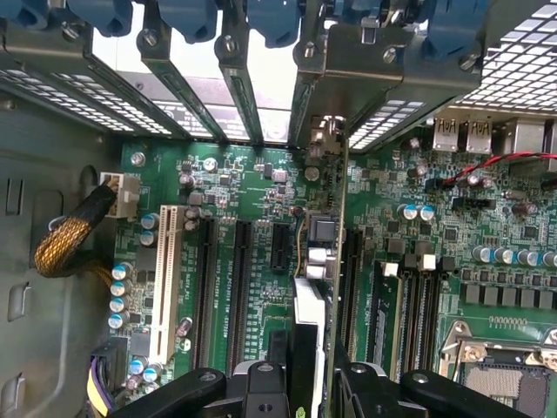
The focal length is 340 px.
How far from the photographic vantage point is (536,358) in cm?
19.5

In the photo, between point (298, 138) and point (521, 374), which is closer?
point (298, 138)

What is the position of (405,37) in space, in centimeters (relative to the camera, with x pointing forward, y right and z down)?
(8.6, 3.2, -4.4)

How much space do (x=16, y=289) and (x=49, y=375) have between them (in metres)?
0.052

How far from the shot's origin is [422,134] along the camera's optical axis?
18.8 centimetres

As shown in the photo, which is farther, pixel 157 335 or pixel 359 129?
pixel 157 335

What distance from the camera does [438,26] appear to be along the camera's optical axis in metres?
0.076

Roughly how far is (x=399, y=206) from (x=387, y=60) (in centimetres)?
12.4

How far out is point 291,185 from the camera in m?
0.198

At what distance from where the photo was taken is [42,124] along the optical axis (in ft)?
0.466

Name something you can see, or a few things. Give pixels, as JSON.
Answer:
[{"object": "gpu", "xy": [311, 304]}]

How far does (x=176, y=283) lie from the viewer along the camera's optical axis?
0.194 m

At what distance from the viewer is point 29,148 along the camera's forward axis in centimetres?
13.7

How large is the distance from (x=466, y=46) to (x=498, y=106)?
9.9 cm

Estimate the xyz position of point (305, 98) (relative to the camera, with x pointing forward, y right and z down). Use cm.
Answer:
(10.9, 0.9, -3.6)

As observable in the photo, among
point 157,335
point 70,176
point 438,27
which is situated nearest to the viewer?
point 438,27

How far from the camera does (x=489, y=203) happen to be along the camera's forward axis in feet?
0.619
